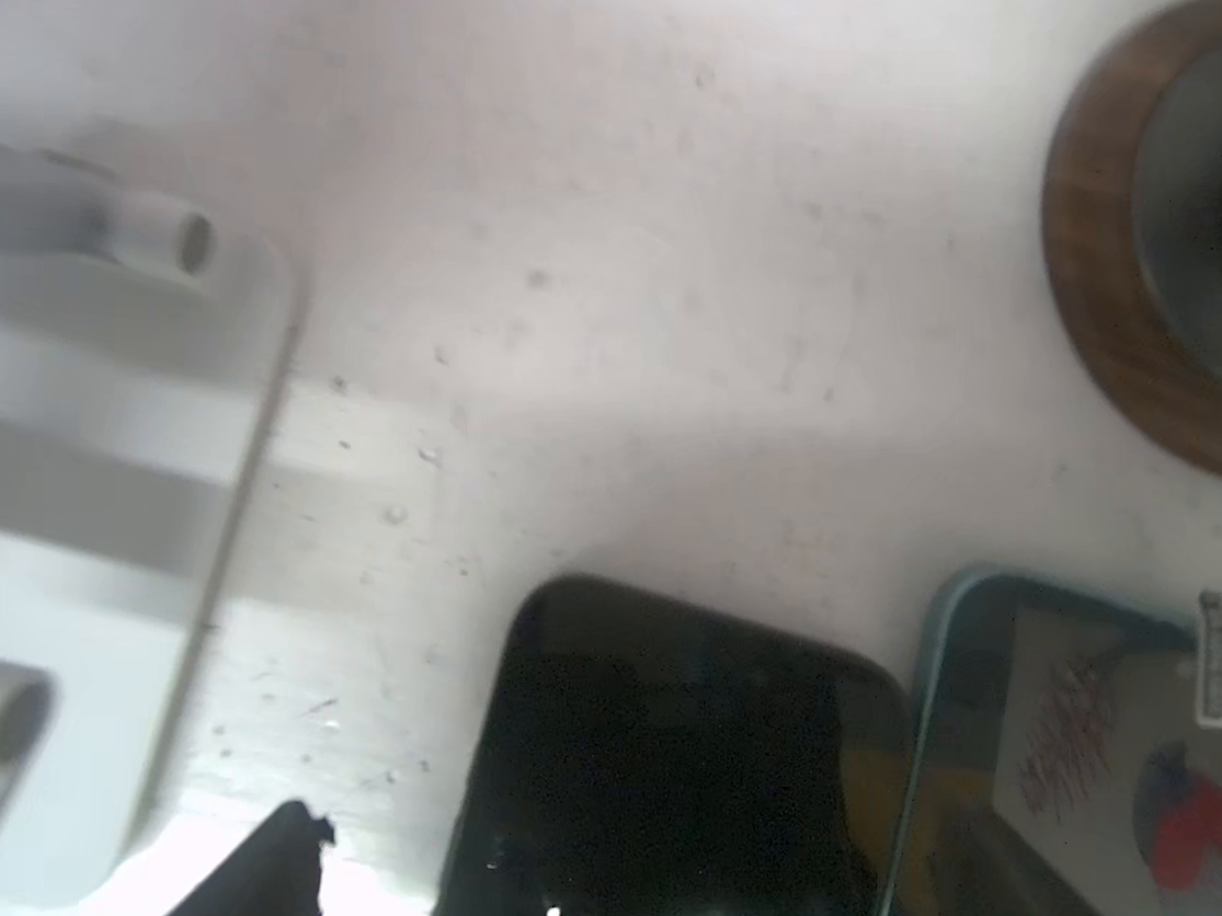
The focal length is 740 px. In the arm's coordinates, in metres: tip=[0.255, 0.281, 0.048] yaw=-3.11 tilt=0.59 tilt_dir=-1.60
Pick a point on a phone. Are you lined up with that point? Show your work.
Phone: pixel (658, 908)
Spot straight below the gripper: (630, 759)
Gap right in the image ≈ 0.004 m
Gap up in the image ≈ -0.023 m
Image right, in the arm's axes = (cos(yaw), sin(yaw)) = (cos(-3.11), sin(-3.11)) = (-1.000, -0.032)
Image up, in the arm's axes = (-sin(yaw), cos(yaw)) = (0.032, -1.000)
Move = gap right * image right + gap up * image up = 0.004 * (-1.000, -0.032) + (-0.023) * (0.032, -1.000) = (-0.005, 0.023) m
Goal = tip + move = (0.255, 0.281) + (-0.005, 0.023) = (0.250, 0.304) m
Length of the move = sqrt((-0.005)^2 + 0.023^2) = 0.024 m
Lined up (within 0.02 m)? 0.024 >= 0.02, so no
